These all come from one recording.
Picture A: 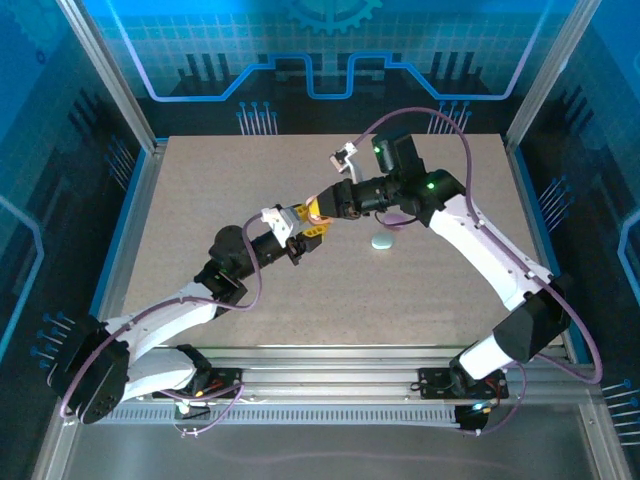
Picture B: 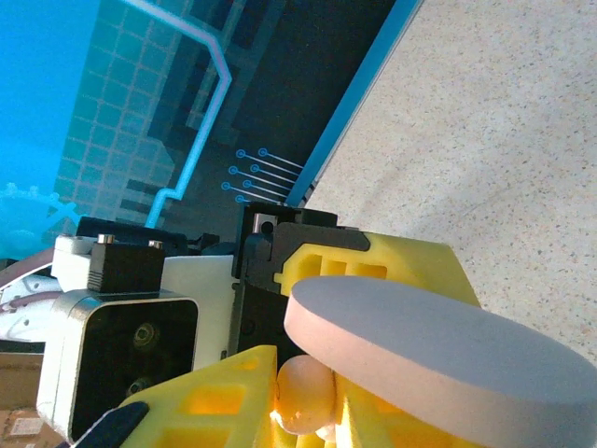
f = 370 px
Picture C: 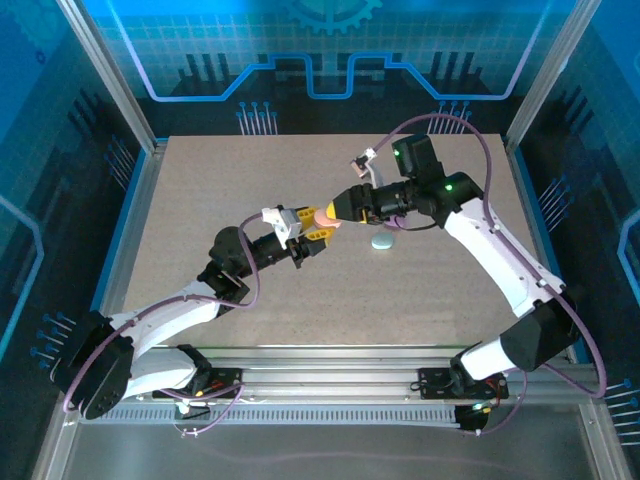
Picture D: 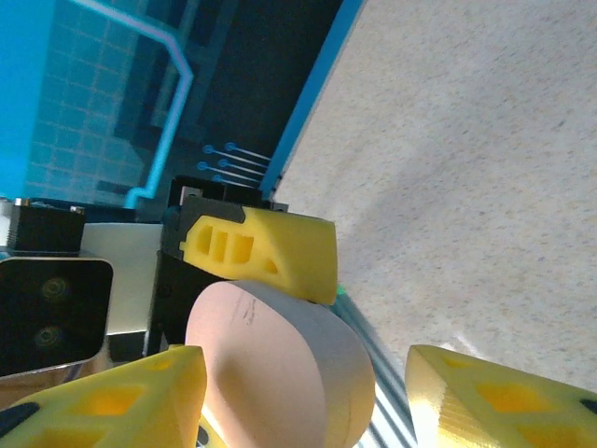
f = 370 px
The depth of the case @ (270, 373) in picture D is 8 cm.
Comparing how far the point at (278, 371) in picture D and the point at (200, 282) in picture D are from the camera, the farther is the point at (200, 282) in picture D.
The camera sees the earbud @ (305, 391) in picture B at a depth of 8 cm.
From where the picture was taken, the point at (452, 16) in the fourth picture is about 45 cm away.
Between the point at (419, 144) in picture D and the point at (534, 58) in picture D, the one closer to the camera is the point at (534, 58) in picture D.
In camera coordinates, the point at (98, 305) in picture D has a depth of 14 cm.
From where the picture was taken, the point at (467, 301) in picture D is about 37 cm away.
